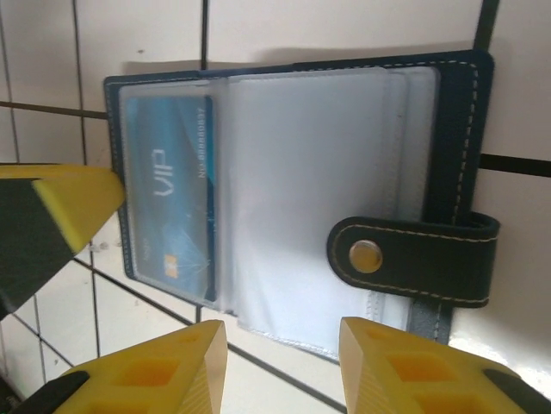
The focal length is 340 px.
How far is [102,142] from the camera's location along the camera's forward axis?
0.193 meters

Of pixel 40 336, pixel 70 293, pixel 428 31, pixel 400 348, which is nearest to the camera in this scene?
pixel 400 348

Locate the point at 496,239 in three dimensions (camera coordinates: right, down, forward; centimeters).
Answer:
(5.4, 0.7, 8.2)

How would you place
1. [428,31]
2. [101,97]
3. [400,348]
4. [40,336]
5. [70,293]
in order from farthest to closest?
[40,336], [70,293], [101,97], [428,31], [400,348]

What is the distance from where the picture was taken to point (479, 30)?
86 mm

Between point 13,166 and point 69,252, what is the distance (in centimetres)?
5.9

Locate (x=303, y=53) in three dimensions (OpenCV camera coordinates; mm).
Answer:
(10, -53, 114)

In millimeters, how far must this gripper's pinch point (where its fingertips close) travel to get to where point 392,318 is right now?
40

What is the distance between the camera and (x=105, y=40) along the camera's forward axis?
175mm

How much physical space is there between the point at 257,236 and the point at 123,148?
86mm

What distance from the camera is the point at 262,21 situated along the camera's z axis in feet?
0.398

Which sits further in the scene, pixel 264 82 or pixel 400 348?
pixel 264 82

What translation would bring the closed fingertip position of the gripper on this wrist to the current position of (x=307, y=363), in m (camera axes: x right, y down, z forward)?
(0.011, 0.027, 0.042)

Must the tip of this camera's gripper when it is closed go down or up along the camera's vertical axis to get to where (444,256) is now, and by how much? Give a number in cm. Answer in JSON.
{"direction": "up", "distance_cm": 2.3}

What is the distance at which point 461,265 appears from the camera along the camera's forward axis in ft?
0.274

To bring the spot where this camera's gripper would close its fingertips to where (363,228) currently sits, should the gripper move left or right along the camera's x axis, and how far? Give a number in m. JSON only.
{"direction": "right", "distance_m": 0.023}

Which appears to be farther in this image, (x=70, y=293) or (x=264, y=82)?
(x=70, y=293)

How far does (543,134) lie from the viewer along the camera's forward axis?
8.3 centimetres

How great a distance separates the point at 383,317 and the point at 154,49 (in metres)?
0.149

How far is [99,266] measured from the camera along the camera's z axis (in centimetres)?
22.0

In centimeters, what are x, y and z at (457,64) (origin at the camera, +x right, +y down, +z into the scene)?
(4.6, -3.7, 8.5)

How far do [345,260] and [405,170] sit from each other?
0.100 ft

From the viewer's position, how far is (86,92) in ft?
0.634

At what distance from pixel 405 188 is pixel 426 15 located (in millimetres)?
47

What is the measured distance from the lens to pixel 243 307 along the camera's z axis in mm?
140

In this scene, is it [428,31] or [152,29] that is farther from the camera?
[152,29]

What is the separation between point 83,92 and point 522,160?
0.701ft
